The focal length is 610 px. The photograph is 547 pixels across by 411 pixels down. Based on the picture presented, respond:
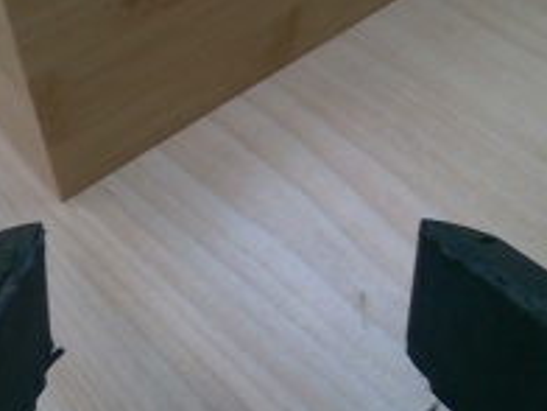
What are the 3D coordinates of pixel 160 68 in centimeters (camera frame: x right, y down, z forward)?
(-2.9, -3.5, 15.5)

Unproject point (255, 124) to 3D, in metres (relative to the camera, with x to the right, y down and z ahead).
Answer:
(-0.006, -0.024, 0.186)

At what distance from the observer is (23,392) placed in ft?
0.258

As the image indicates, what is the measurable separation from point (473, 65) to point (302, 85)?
0.057 metres

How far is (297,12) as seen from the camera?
0.185 m

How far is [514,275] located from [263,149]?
0.345 feet

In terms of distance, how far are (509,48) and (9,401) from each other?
198mm

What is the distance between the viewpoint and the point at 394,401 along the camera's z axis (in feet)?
0.474

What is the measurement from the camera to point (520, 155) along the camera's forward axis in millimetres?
192

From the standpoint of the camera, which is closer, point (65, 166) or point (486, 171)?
point (65, 166)

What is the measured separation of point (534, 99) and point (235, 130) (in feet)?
0.313

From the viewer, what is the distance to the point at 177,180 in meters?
0.171

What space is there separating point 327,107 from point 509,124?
0.180ft

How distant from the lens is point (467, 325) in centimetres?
8.9

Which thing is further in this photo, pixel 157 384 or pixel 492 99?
pixel 492 99

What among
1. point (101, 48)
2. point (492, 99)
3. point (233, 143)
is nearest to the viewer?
point (101, 48)

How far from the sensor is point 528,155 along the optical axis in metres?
0.192

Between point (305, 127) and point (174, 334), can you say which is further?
point (305, 127)

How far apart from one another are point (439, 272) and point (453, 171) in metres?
0.095

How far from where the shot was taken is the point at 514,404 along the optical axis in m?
0.080

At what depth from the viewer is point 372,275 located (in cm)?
16.2

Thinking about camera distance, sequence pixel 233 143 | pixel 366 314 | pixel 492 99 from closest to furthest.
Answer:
pixel 366 314 → pixel 233 143 → pixel 492 99

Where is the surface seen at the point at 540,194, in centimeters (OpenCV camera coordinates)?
(7.4, -0.3, 18.4)
